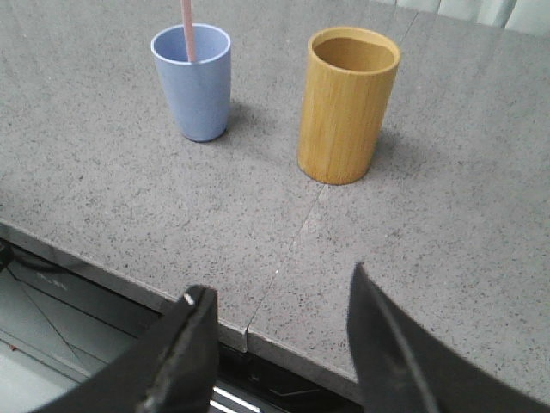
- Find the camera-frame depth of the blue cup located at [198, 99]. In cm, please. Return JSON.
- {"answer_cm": 42.9}
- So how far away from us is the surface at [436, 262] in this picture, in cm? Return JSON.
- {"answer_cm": 38.1}
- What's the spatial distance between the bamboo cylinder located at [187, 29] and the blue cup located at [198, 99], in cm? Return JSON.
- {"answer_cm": 7.0}
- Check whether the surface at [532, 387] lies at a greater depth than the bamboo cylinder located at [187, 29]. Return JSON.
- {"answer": false}
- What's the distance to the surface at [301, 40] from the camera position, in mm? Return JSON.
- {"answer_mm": 651}
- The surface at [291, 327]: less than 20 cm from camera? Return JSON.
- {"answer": false}
